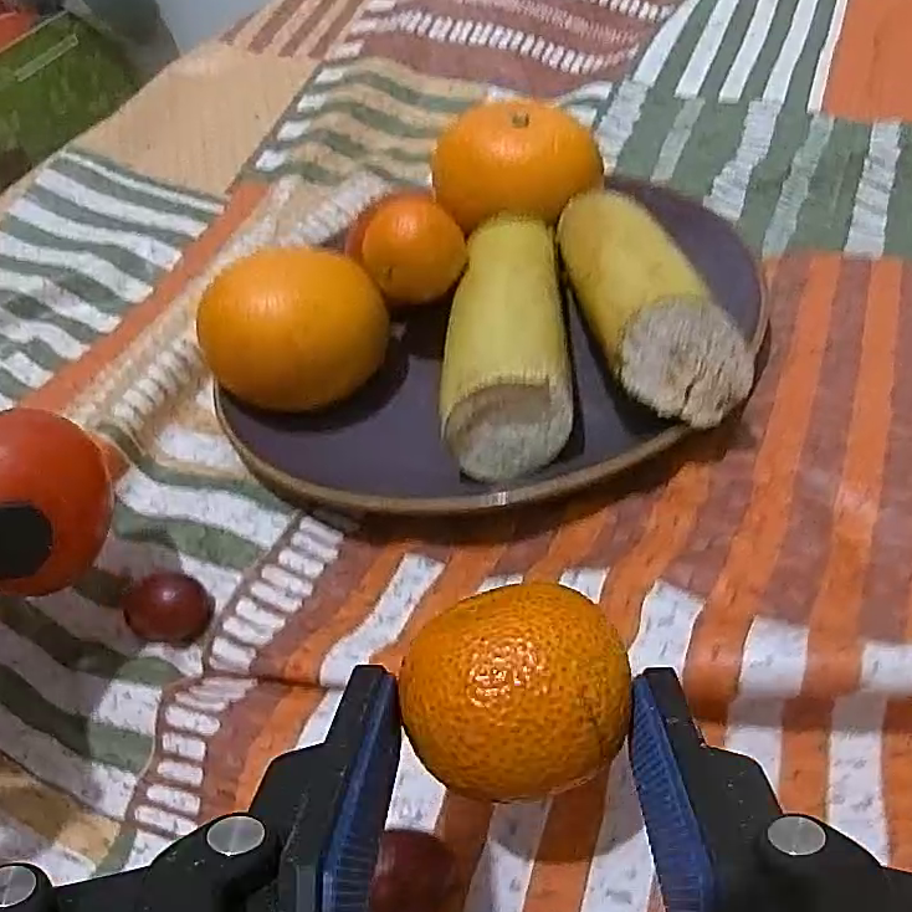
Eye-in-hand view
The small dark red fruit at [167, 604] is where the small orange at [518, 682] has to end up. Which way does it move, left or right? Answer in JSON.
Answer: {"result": "left"}
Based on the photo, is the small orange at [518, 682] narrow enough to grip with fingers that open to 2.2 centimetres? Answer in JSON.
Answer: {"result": false}
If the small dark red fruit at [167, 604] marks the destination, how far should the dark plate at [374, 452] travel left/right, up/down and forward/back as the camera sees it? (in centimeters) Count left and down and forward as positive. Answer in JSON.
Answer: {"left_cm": 5.3, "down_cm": 4.3, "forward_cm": -3.4}
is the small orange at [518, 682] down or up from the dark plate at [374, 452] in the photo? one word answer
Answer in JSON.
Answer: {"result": "down"}
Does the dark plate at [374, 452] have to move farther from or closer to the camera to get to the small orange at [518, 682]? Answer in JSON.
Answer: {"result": "closer"}
